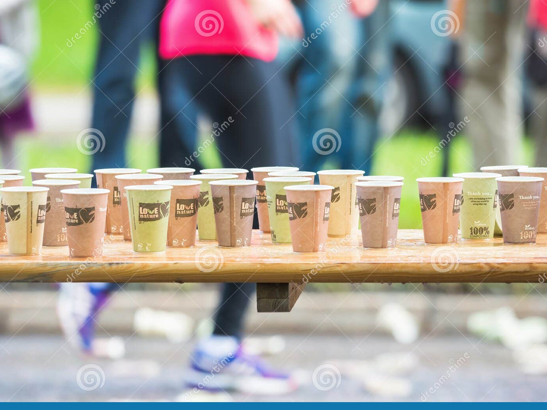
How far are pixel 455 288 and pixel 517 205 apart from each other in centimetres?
448

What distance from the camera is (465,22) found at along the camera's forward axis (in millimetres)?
8171

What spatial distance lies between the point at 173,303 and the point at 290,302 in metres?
4.94

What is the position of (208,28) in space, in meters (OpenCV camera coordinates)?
(-0.32, -0.88, 7.67)

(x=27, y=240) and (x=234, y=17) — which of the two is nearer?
(x=27, y=240)

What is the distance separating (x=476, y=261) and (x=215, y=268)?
0.61 metres

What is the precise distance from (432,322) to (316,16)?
1861mm

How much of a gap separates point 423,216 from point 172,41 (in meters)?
3.97

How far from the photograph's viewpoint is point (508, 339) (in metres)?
8.50

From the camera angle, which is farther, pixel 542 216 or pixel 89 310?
pixel 89 310

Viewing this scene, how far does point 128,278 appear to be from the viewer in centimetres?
369

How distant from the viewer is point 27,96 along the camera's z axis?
815 cm

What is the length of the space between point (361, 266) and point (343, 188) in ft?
2.51

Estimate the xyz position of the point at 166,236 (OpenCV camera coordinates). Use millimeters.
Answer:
(-279, 81, 4022)

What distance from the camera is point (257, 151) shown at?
7626 millimetres

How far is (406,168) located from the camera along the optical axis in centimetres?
821

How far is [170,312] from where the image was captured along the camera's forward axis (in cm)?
861

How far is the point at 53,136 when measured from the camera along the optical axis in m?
8.15

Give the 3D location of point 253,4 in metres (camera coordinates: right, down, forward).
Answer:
(-0.10, -1.02, 7.87)

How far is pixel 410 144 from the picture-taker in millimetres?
8238
